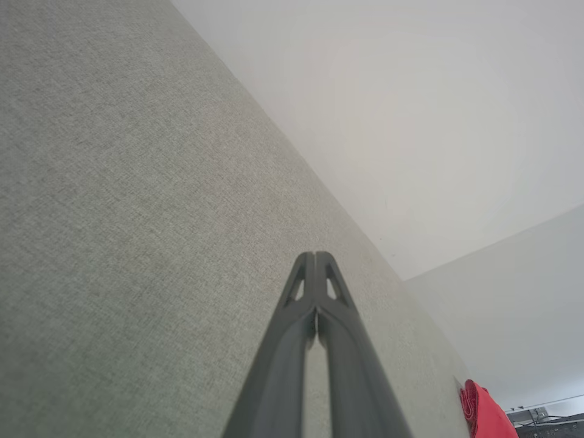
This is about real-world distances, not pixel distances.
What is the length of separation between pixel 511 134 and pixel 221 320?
0.647 m

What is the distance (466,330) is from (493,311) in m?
0.107

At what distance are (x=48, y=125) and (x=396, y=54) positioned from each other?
0.543m

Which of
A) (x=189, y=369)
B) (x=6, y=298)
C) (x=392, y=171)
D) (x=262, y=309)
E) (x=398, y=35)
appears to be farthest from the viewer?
(x=392, y=171)

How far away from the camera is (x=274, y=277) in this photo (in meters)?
0.248

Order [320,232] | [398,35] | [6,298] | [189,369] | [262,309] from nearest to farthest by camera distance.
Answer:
1. [6,298]
2. [189,369]
3. [262,309]
4. [320,232]
5. [398,35]

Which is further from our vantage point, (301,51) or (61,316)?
(301,51)

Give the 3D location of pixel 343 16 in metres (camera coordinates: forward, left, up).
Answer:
(0.508, -0.090, 0.361)

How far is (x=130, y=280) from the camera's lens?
0.557 ft

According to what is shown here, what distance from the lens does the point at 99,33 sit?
0.236 meters

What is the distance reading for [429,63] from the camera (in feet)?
1.707

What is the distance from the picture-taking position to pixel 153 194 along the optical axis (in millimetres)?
203

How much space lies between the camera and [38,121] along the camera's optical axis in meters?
0.170

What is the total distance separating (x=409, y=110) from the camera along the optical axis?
0.577 meters

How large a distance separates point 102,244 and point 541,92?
2.275 feet

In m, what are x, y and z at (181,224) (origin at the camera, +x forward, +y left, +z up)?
(0.208, 0.074, -0.004)

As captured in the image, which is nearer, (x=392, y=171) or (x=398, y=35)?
(x=398, y=35)

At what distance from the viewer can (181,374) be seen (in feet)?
0.551

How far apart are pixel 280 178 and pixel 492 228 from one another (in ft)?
2.051

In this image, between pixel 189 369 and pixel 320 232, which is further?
pixel 320 232

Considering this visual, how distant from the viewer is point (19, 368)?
0.125 metres

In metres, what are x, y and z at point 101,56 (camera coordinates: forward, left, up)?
(0.226, 0.142, 0.121)
